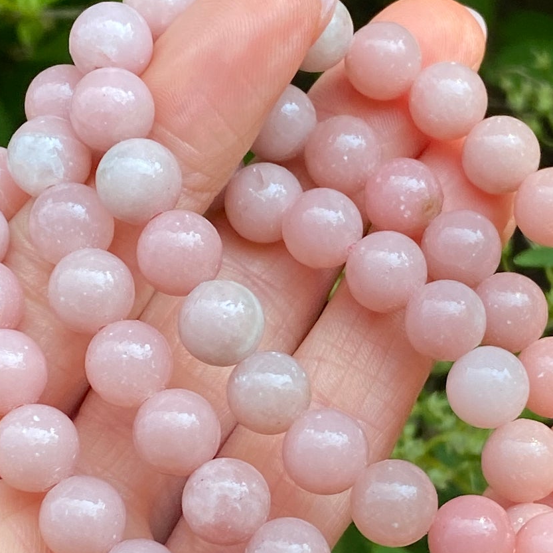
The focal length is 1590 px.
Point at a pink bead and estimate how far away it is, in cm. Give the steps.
Pixel: (81, 518)
Edges: (46, 546), (117, 491)
Span in the image = √((117 - 46)² + (546 - 491)²) = 90 px
Real span ≈ 1.0 cm
Distance = focal length × real span / span in the image = 1590 × 1.0 / 90 = 17.7 cm
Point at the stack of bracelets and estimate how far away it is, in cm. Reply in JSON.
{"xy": [269, 393], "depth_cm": 19.1}
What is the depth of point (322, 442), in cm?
19.0
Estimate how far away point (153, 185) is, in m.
0.193
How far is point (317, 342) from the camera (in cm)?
20.8
